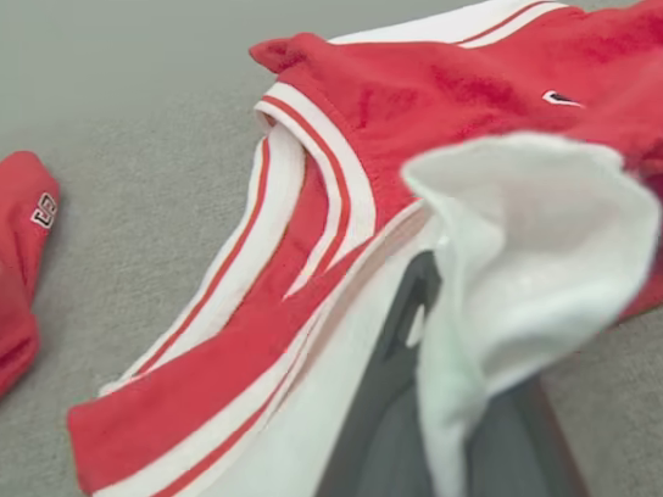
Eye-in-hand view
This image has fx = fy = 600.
Question: how far away is the surface at (245,465) from the camera in this shot
(in cm)
Answer: 15.9 cm

Question: how far away is the surface at (16,323) from the camera in this shot
(in cm)
Answer: 23.0 cm

Question: how far away is the surface at (48,329) from the camera in this shot
(in cm)
Answer: 25.1 cm

Question: how far away is the surface at (280,158) from the camera in this shot
(in cm)
Answer: 27.1 cm

Question: how far away is the surface at (633,389) from the camera in this shot
(in cm)
Answer: 15.0 cm

